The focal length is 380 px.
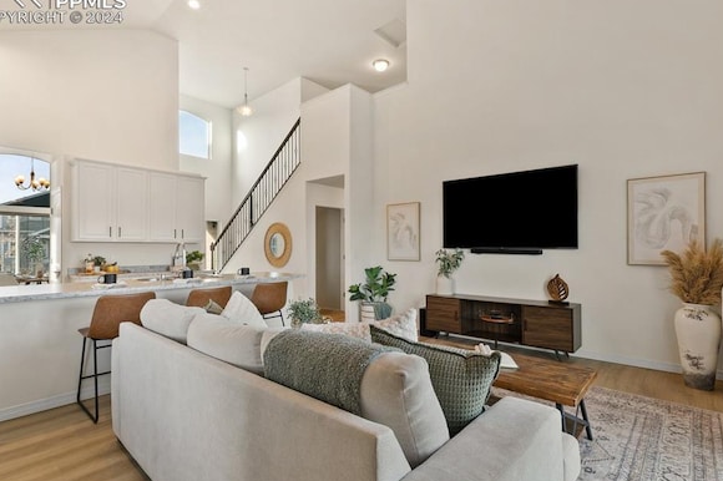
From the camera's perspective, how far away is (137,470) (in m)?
2.04

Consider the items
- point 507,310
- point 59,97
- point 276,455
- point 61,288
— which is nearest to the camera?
point 276,455

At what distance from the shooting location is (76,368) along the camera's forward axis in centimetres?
297

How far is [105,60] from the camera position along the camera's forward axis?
5.80 metres

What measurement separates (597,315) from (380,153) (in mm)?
3685

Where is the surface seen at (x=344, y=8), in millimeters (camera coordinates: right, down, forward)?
(-252, -3531, 5774)

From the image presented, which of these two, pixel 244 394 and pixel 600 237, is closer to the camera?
pixel 244 394

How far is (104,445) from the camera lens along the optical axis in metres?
2.29

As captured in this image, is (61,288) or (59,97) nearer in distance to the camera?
(61,288)

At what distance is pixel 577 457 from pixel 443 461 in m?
0.85

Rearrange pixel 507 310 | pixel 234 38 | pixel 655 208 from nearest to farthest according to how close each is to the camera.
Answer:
pixel 655 208
pixel 507 310
pixel 234 38

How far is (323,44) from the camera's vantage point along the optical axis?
6.77 meters

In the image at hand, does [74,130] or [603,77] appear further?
[74,130]

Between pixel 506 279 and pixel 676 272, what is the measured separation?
168 centimetres

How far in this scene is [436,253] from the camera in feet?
17.1

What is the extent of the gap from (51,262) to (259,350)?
5.62 m

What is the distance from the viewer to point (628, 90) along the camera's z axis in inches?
147

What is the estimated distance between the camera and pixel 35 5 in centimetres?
492

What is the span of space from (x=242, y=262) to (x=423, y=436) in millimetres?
7129

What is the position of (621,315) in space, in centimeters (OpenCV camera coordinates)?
(266, 77, 378)

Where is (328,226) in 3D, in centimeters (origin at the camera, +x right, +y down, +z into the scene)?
(-71, -31, 815)

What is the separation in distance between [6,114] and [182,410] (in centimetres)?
565

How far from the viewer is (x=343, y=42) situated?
6744 mm
